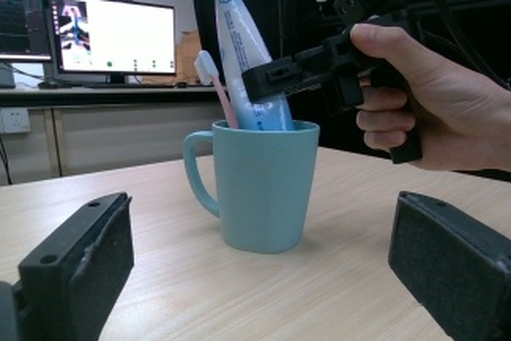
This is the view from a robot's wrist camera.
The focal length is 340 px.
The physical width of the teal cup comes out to 10.8 centimeters.
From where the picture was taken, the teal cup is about 25.2 centimeters away.
